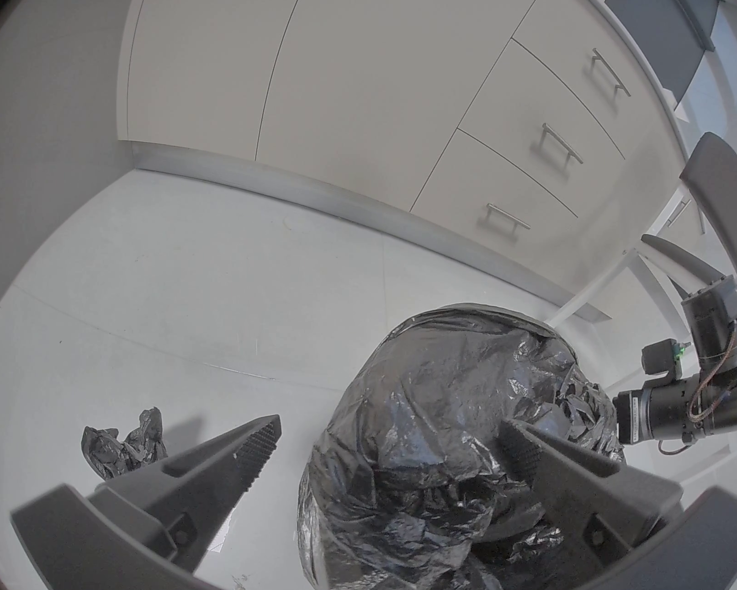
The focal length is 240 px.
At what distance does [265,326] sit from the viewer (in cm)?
35.1

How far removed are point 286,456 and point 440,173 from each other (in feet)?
1.92

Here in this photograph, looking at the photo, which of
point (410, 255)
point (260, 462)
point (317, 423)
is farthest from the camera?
point (410, 255)

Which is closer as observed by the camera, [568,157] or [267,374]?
[267,374]

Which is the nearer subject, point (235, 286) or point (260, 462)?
point (260, 462)

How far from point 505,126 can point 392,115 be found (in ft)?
0.79

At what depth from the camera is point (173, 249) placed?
0.37m

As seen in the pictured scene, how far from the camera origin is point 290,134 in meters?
0.43

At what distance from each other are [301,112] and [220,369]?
1.564ft

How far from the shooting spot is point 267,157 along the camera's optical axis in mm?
461

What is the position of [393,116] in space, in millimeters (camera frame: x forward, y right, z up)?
(401, 44, 353)

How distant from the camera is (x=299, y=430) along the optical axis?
10.65 inches

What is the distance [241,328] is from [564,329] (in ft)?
3.48

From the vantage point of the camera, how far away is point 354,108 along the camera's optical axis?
0.39 m

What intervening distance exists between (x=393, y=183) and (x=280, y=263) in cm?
30.1

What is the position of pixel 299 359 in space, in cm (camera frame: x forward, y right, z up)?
(33.6, -10.3, -9.5)

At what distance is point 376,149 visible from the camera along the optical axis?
1.484 ft

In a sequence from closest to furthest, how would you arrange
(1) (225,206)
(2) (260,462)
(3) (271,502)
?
(2) (260,462)
(3) (271,502)
(1) (225,206)

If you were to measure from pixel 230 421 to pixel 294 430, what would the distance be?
0.264ft

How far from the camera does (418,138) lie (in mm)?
430

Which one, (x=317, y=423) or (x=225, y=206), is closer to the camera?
(x=317, y=423)

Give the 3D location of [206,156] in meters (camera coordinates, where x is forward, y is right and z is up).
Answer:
(0.477, -0.407, 0.345)

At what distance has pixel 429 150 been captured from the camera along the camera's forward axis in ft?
1.47
